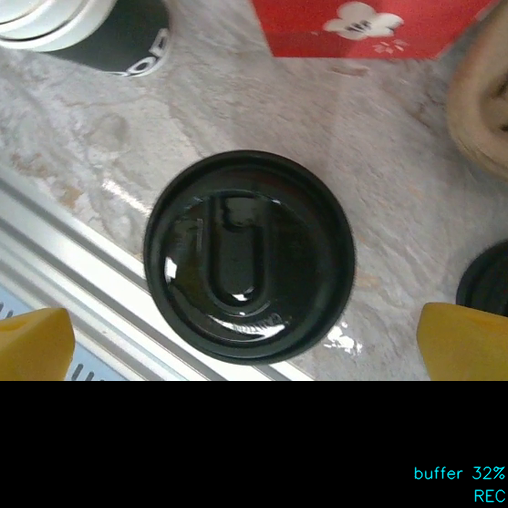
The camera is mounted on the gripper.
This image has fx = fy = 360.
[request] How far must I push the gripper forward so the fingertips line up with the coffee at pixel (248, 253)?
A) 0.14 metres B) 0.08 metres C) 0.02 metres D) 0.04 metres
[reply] D
